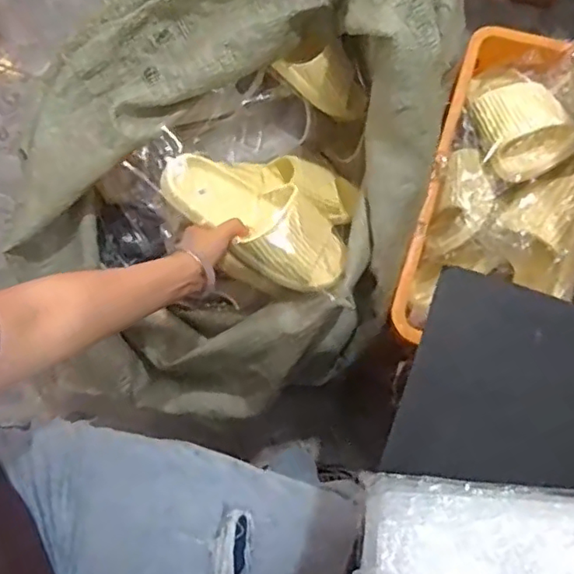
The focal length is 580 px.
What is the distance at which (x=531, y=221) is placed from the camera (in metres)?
0.678

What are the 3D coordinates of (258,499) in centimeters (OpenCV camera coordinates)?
(-2.7, 18.6, 54.2)

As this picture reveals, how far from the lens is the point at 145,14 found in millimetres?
723

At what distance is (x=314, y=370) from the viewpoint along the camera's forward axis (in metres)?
0.864

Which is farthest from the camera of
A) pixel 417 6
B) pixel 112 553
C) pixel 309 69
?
pixel 309 69

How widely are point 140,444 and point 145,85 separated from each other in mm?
438

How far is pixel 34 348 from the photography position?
1.450 ft

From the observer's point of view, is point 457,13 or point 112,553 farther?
point 457,13

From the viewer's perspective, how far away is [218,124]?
816 mm

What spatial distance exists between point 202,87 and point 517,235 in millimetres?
427

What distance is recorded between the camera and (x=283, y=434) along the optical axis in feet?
3.547

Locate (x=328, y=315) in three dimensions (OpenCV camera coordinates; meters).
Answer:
(0.049, 0.031, 0.726)

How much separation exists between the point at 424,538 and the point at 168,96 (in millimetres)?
605

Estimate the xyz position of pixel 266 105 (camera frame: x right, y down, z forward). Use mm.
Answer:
(-31, -267, 825)

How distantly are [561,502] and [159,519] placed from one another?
0.335 m

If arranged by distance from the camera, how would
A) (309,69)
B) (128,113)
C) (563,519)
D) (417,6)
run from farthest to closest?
1. (309,69)
2. (128,113)
3. (417,6)
4. (563,519)

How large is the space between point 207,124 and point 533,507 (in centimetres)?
64.0

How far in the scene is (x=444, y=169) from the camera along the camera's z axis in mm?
773

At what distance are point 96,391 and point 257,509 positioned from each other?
688 mm

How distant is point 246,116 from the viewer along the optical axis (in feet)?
2.708

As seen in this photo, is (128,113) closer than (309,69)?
Yes

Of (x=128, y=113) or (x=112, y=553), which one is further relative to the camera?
(x=128, y=113)

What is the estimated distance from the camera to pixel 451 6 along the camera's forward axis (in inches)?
28.73
